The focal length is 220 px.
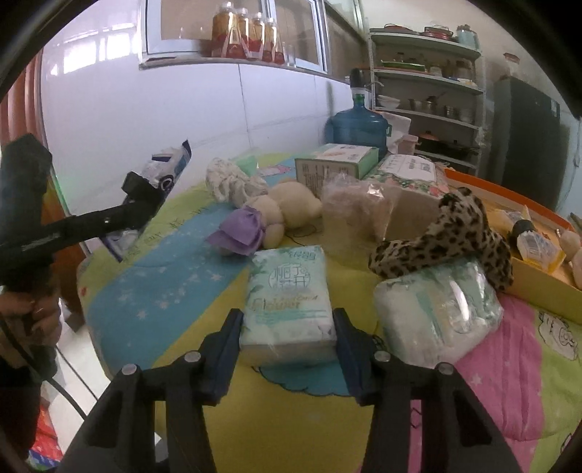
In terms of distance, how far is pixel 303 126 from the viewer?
0.725 metres

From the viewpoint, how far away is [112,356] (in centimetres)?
11.4

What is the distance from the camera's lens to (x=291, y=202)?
193 millimetres

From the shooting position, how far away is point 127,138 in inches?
10.24

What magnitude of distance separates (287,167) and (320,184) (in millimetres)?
222

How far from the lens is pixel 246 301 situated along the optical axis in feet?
0.397

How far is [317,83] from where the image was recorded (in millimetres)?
719

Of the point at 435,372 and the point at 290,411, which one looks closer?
the point at 435,372

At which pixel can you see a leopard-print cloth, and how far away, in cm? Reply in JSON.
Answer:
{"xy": [451, 237], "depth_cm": 9.5}

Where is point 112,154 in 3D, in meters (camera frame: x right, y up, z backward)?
(-0.282, 0.160, -0.247)

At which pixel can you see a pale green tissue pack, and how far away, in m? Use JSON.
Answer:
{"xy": [287, 291], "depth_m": 0.121}

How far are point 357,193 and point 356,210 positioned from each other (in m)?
0.012

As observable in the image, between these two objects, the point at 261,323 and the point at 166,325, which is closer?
the point at 261,323

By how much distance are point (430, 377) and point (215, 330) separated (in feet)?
0.412

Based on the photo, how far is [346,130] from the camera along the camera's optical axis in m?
0.861

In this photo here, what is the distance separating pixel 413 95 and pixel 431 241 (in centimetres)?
227.2

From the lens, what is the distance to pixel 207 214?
27.7 centimetres

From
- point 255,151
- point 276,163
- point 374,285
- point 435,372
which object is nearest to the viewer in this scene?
point 435,372

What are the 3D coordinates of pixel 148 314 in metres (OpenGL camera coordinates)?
(-0.111, -0.048, -0.148)

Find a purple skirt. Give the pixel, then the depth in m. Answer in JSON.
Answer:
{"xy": [242, 231], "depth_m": 0.178}
